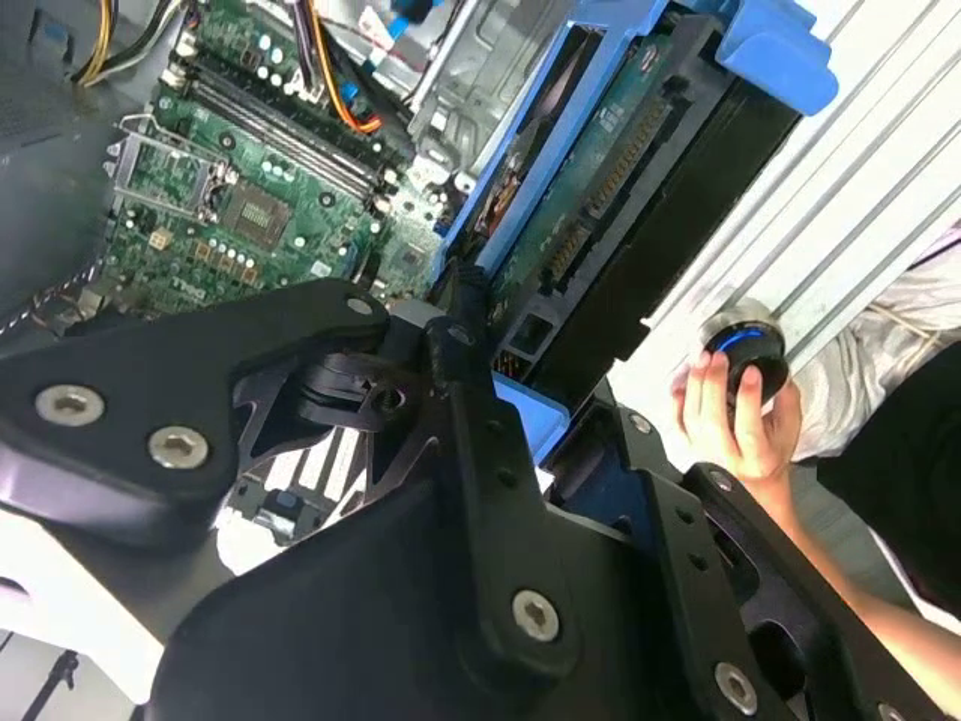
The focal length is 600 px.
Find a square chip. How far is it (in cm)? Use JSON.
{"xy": [256, 214], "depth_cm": 42.6}
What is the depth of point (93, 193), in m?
0.395
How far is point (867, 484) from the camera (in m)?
0.793
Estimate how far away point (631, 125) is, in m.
0.106
